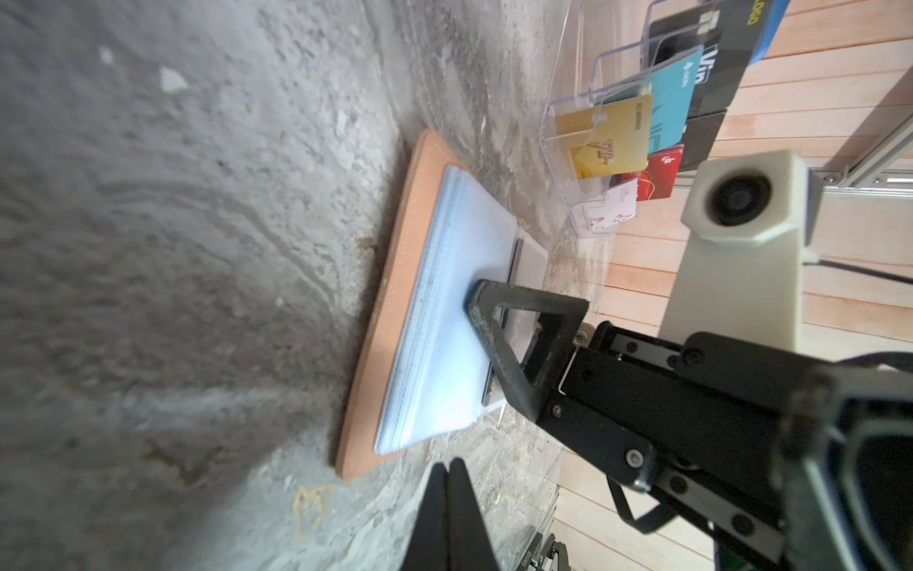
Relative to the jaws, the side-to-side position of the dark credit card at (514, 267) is 4 centimeters right.
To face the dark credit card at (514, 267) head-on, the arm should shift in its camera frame up.
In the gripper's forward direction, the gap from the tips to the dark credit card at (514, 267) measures 9 centimeters.
